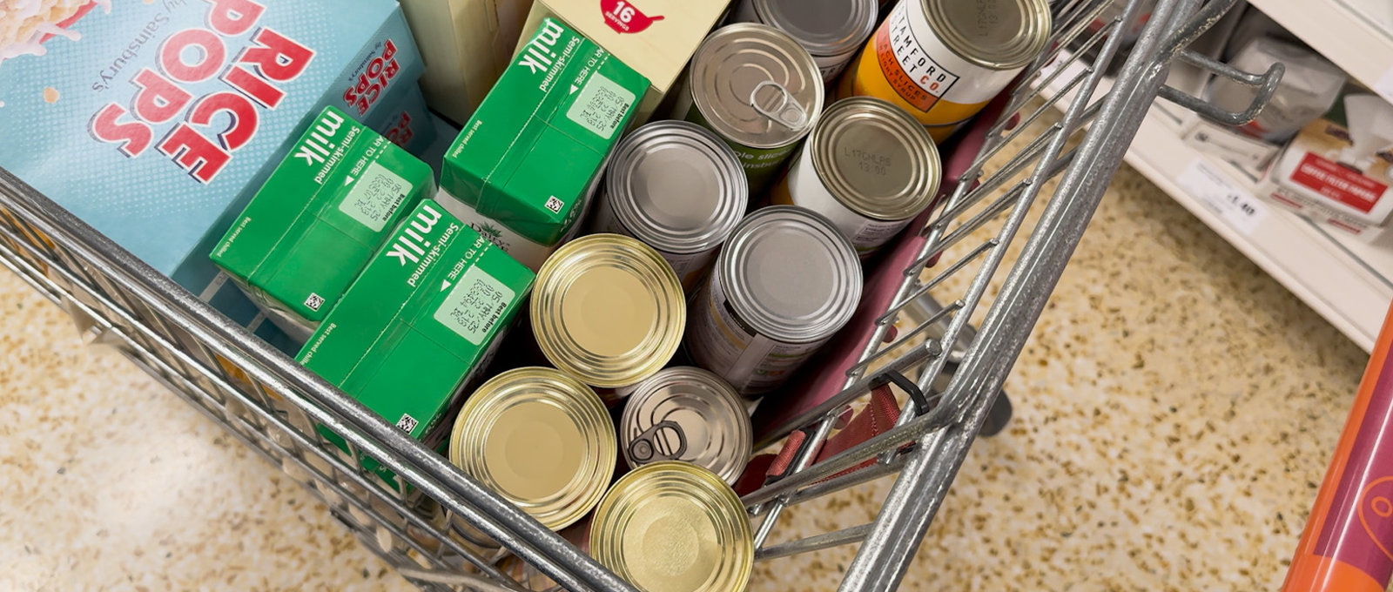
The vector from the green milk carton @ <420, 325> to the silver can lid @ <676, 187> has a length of 14.9 cm.
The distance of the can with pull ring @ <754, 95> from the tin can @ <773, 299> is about 10.3 cm.
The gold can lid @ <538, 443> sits 50.7 cm from the camera.
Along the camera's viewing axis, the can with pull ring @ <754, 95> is 55.2 cm out.
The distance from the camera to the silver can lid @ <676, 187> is 55.8 cm.
